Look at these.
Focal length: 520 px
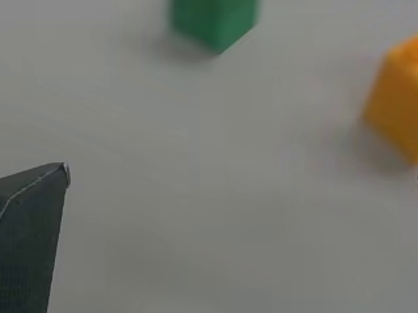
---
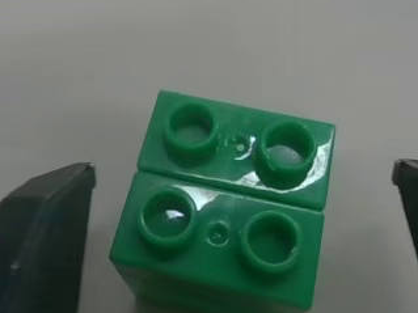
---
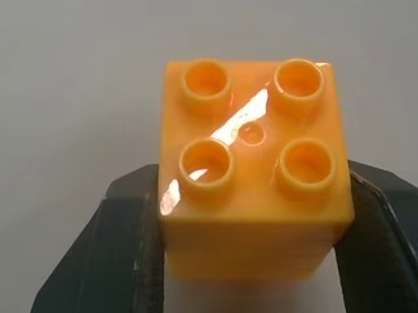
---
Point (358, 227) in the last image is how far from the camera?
Point (358, 227) in the last image is at a depth of 0.084 meters.
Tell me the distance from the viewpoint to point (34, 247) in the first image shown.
The camera is separated from point (34, 247) in the first image shown by 0.080 meters.
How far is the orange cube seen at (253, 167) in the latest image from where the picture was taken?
By my estimate, the orange cube seen at (253, 167) in the latest image is 0.085 meters from the camera.
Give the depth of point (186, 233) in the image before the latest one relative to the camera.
The camera sees point (186, 233) in the image before the latest one at a depth of 0.082 meters.
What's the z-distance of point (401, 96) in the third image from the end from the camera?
Point (401, 96) in the third image from the end lies at roughly 0.171 meters from the camera.
